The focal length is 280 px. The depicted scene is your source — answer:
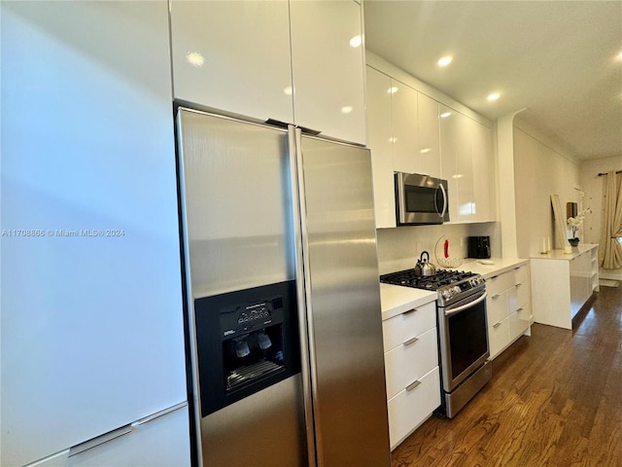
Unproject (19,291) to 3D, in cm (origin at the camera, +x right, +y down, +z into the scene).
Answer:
(-66, 13, 64)

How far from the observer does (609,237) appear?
231 inches

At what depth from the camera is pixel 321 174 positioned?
1.20 metres

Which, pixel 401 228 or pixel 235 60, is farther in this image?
pixel 401 228

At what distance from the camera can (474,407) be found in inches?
83.6

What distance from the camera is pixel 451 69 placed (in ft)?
7.80

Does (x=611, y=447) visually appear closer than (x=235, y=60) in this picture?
No

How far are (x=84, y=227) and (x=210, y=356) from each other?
1.70 feet

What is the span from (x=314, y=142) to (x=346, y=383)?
1.07 metres

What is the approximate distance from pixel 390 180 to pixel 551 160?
14.6 feet

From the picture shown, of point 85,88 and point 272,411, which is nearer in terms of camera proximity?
point 85,88

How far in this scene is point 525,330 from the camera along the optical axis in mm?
3439

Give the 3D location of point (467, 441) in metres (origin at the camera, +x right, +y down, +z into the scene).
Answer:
(1.00, 1.32, 1.80)

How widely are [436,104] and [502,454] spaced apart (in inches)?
108

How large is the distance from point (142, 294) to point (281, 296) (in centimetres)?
47

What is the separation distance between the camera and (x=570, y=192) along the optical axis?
570 centimetres

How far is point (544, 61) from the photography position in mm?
2299

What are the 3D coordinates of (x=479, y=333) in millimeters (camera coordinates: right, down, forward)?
(1372, 811, 2299)

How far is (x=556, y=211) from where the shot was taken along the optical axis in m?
4.70

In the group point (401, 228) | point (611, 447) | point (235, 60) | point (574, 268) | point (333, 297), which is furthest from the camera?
point (574, 268)

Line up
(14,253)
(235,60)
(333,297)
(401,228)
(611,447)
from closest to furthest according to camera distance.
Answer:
(14,253) < (235,60) < (333,297) < (611,447) < (401,228)

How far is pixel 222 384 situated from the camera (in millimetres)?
927

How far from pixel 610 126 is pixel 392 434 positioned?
5296mm
